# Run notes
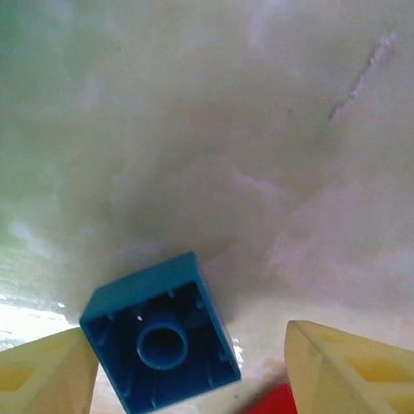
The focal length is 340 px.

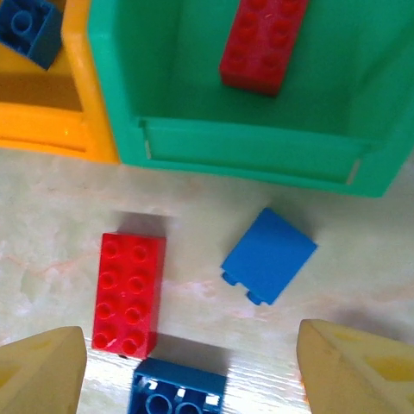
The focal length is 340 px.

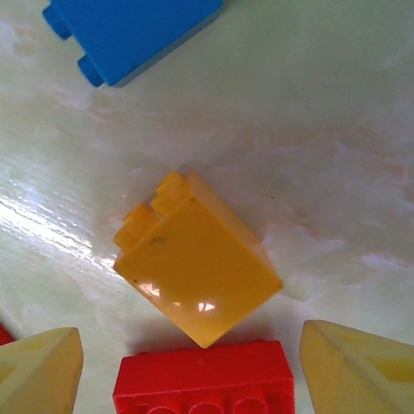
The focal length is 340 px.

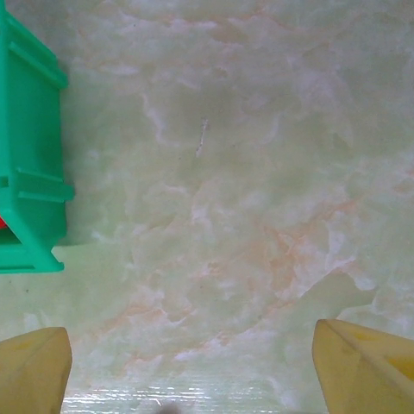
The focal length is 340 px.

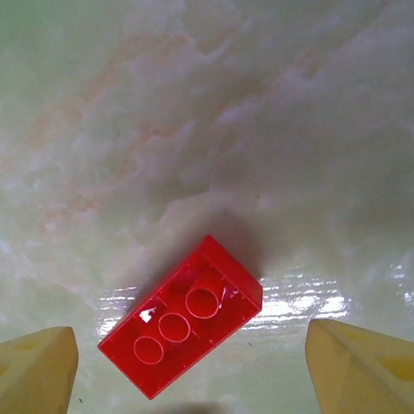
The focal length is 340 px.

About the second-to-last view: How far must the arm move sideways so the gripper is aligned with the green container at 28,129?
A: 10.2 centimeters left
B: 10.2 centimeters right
A
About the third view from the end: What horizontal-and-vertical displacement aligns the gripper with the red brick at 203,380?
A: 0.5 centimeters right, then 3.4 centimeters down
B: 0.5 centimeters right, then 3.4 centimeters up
A
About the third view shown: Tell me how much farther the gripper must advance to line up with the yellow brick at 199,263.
0.9 centimeters
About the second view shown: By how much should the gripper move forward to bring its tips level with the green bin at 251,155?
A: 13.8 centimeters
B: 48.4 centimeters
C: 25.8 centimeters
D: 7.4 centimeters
D
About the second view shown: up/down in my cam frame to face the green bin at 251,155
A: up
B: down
A
